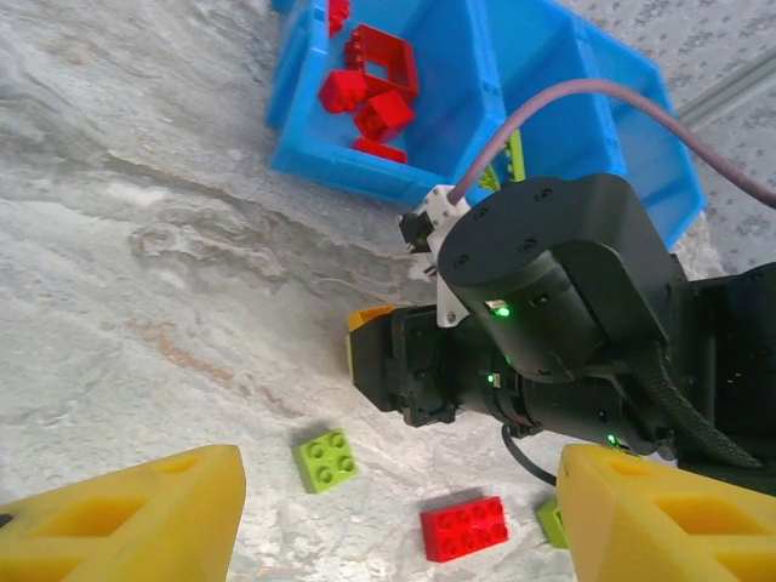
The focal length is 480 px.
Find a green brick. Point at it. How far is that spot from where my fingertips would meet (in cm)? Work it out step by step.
Where the fingertips would meet: pixel (400, 470), depth ≈ 9.3 cm
Green brick: pixel (324, 460), depth ≈ 30.3 cm
Ahead = object depth - fingertip depth = 30.3 - 9.3 = 21.0 cm
Right of the fingertips ≈ -4.6 cm
Down from the fingertips ≈ 7.3 cm
Distance = √(ahead² + right² + down²) = √(21.0² + (-4.6)² + 7.3²) = 22.7 cm
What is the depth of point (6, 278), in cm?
26.6
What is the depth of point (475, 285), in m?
0.162
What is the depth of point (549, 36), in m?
0.514
